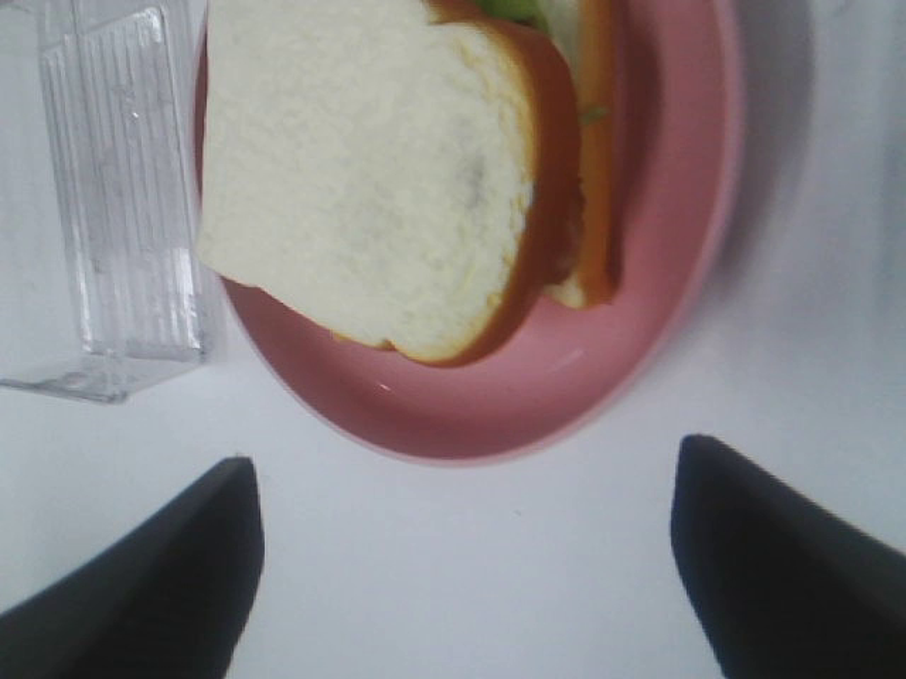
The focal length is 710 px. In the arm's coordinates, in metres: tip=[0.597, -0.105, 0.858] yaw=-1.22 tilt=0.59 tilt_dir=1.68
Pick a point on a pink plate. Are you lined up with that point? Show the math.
Pink plate: at (564, 367)
Spot straight below the gripper: (680, 366)
Gap right in the image ≈ -0.033 m
Gap up in the image ≈ -0.004 m
Image right, in the arm's axes = (cos(yaw), sin(yaw)) = (cos(-1.22), sin(-1.22)) = (0.344, -0.939)
Image up, in the arm's axes = (-sin(yaw), cos(yaw)) = (0.939, 0.344)
Move = gap right × image right + gap up × image up = -0.033 × (0.344, -0.939) + (-0.004) × (0.939, 0.344) = (-0.015, 0.030) m
Goal = tip + move = (0.597, -0.105) + (-0.015, 0.030) = (0.582, -0.075) m
Length of the move = √((-0.015)² + 0.030²) = 0.034 m
Lined up (within 0.02 m)? 0.034 ≥ 0.02, so no
